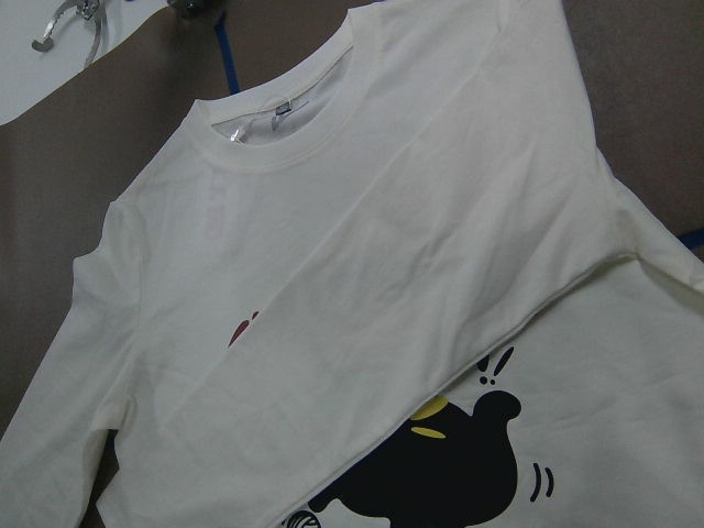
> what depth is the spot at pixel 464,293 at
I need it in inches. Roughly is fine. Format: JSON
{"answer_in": 13}
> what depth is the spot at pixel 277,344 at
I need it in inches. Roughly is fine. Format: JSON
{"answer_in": 16}
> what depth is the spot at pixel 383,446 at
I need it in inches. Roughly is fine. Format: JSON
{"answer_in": 14}
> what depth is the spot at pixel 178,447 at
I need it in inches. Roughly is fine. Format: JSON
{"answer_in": 16}
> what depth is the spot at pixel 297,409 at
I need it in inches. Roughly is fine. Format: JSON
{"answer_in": 15}
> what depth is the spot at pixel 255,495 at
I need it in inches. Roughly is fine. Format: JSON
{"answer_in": 15}
